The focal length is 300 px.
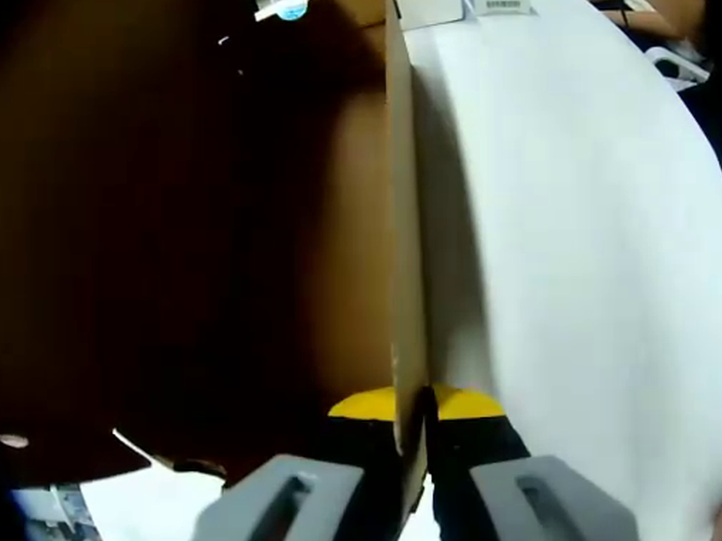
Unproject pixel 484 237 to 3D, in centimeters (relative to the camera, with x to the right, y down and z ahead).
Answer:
(7.1, -1.9, 16.2)

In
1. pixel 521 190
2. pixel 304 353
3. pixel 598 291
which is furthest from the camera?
pixel 304 353

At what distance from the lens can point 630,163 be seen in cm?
13.4

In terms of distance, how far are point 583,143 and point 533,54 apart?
112mm

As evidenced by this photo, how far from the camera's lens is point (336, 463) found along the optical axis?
65 millimetres

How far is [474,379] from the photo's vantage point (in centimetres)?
14.4

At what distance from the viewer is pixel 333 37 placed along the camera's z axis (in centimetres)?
18.7

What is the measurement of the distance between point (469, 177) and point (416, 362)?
0.123 meters

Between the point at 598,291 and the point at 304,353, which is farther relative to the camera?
the point at 304,353

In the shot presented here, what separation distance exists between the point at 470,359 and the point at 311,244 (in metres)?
0.124

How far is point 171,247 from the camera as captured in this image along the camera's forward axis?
0.172 meters

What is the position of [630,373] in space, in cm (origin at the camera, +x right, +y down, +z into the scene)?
(14.4, 6.1, 10.9)

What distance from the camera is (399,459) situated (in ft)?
0.228

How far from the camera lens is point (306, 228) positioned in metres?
0.206

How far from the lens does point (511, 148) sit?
0.170 m

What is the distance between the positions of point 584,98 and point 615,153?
0.186 feet

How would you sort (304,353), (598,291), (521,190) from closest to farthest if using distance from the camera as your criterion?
(598,291) → (521,190) → (304,353)

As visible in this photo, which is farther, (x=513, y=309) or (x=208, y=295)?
(x=208, y=295)

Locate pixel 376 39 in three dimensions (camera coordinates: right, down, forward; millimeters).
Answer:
(4, -183, 188)

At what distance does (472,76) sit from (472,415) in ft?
0.800

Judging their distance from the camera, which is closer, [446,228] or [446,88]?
[446,228]

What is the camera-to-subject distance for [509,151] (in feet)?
0.559

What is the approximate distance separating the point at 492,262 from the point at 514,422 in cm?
9.0
